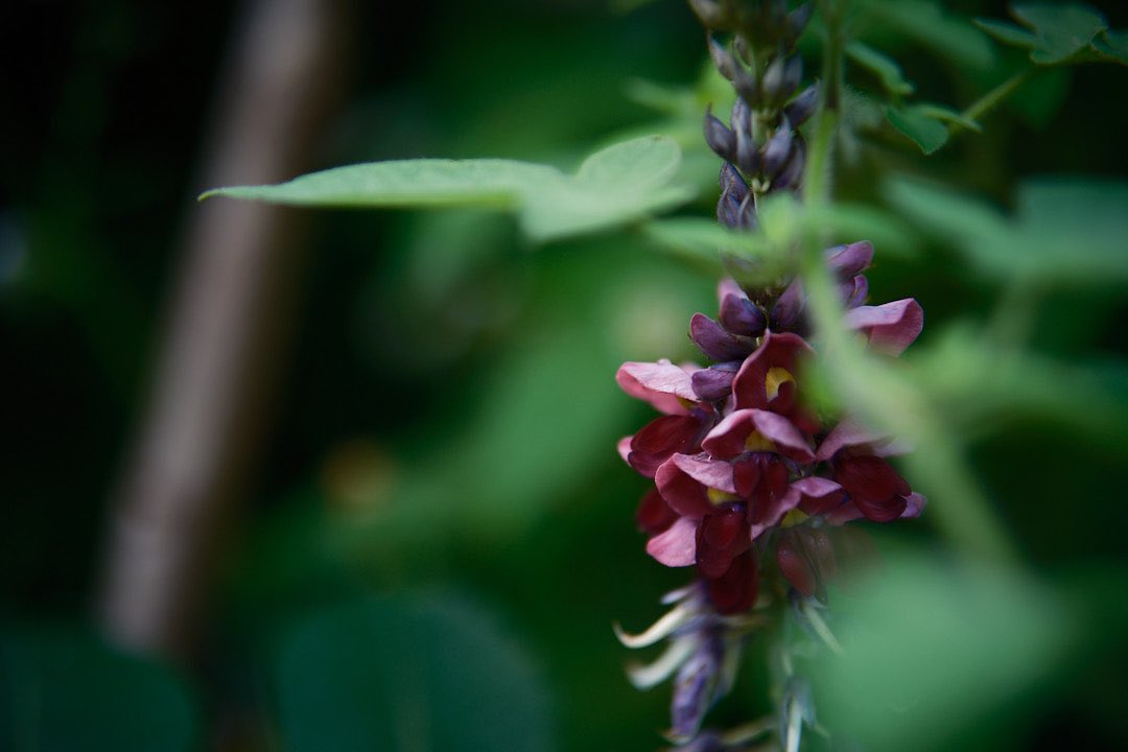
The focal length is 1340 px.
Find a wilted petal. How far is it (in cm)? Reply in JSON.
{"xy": [658, 384], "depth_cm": 20.7}
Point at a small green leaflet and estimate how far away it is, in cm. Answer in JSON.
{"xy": [502, 187], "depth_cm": 19.7}
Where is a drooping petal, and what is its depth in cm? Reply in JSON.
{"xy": [769, 370], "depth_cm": 20.2}
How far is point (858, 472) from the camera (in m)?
0.200
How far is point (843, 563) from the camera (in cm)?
21.3
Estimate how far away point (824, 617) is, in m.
0.213
